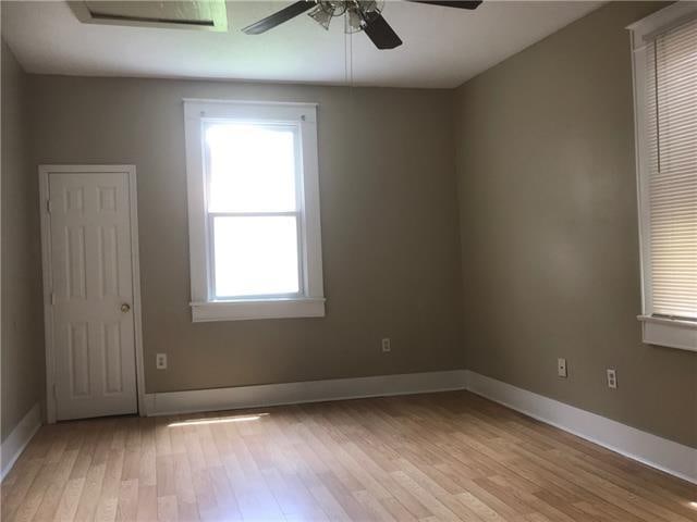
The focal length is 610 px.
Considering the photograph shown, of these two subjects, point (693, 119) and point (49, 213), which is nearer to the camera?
point (693, 119)

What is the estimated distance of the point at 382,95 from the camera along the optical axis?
214 inches

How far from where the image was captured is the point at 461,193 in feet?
18.2

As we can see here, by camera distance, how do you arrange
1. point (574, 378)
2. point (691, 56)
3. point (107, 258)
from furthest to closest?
point (107, 258)
point (574, 378)
point (691, 56)

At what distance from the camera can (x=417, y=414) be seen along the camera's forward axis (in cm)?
468

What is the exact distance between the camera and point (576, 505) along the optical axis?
2912 mm

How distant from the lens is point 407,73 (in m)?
5.03

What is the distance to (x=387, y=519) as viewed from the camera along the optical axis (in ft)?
9.27

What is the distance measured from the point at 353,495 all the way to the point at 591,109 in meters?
2.70

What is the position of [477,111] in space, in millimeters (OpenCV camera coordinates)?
(1091, -1266, 5172)

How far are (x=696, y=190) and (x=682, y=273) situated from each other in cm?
44

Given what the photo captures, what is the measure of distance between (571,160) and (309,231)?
2192 mm

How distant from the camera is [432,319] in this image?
5.52 metres

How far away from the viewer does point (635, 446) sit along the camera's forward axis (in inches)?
139

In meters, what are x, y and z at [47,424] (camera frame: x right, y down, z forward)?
(-2.29, 1.25, 4.65)

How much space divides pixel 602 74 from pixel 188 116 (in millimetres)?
3108

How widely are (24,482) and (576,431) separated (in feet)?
11.1

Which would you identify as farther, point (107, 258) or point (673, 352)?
point (107, 258)

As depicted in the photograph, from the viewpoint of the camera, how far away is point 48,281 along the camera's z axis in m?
4.70

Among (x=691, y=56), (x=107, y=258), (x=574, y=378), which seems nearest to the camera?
(x=691, y=56)

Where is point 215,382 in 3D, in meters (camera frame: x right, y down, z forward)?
(-1.09, 1.00, 5.02)

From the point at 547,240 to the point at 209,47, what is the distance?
2.72 m

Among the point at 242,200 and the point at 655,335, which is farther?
the point at 242,200
